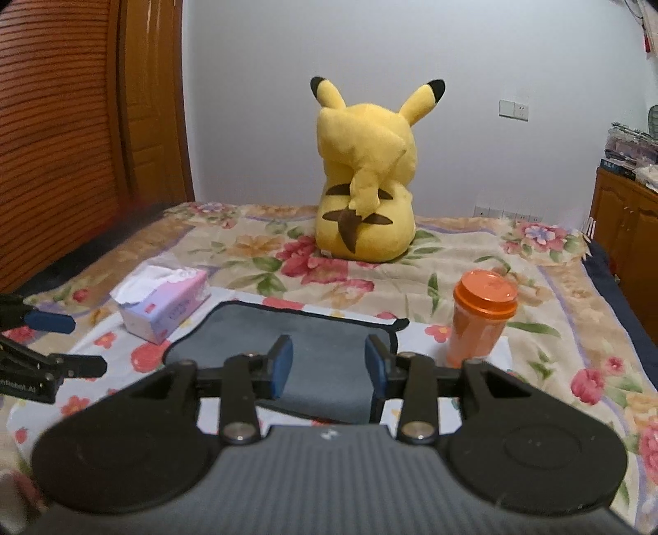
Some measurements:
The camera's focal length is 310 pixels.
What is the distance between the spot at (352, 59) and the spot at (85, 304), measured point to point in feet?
Approximately 5.1 ft
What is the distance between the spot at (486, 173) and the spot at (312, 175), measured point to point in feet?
Approximately 3.2 ft
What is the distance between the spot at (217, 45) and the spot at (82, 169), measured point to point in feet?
Approximately 4.3 ft
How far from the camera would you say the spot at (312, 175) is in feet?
Approximately 5.5 ft
